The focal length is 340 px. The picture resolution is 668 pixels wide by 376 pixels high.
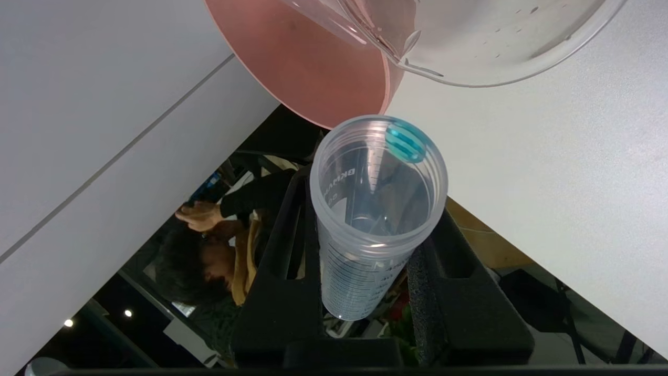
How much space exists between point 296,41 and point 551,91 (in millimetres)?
183

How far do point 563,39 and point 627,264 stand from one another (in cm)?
29.3

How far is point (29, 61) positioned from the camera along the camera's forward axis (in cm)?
22.3

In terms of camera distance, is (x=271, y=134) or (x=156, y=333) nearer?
(x=271, y=134)

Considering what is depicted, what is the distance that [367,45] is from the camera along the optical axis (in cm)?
23.3

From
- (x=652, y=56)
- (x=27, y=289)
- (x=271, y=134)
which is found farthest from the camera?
(x=271, y=134)

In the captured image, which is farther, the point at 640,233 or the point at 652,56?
the point at 640,233

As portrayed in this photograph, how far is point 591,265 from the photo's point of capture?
0.311m

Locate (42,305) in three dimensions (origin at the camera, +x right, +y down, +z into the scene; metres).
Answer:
(-0.398, 0.160, 0.455)

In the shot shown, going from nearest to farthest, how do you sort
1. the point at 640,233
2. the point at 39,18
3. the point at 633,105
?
the point at 633,105
the point at 39,18
the point at 640,233

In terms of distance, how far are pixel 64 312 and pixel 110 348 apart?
8.359ft

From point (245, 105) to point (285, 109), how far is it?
479 millimetres

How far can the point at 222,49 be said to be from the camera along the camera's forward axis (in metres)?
0.392

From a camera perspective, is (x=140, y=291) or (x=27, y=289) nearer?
(x=27, y=289)

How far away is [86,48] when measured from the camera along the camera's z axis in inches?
9.81

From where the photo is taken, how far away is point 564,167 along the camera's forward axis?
24.4 centimetres

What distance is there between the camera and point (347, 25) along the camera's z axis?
213 mm

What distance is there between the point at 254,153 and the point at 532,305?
1.631 meters

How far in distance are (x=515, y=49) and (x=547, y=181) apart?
8.30 inches

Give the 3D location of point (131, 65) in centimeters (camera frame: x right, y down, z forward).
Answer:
(-17.9, -10.8, 29.4)

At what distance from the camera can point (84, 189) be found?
0.348 metres

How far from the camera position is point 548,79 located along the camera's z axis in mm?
202

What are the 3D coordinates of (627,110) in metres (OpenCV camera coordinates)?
(0.162, -0.043, 0.186)
